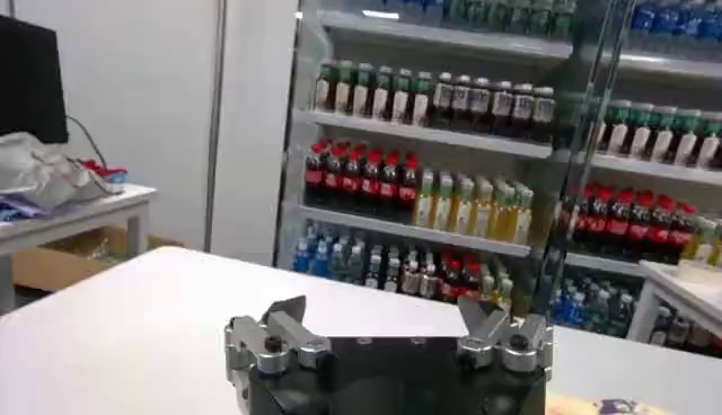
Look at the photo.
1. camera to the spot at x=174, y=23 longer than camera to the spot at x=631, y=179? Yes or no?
Yes.
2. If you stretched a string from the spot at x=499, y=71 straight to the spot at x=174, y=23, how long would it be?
1.68 m.
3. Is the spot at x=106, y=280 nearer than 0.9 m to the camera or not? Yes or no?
Yes.
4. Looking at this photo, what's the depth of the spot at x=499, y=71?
1.52 m.
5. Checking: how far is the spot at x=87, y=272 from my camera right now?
1.70 m.
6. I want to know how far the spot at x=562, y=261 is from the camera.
1.25 m.
